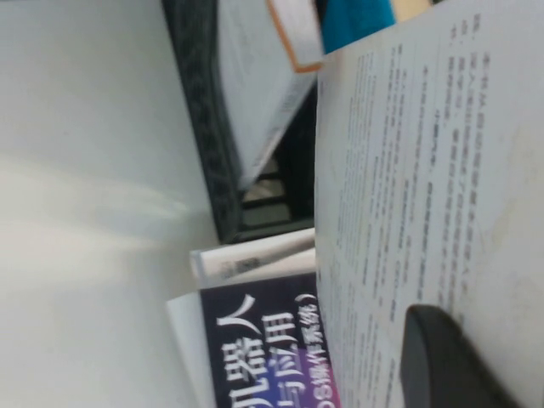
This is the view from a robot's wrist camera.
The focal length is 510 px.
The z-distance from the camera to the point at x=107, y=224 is 47.5 cm.
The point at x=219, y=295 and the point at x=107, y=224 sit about 15.0 cm from each other.
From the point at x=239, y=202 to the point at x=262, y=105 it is 10.4 cm.
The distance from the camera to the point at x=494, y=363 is 8.9 cm.
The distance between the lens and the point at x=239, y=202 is 40.4 cm.
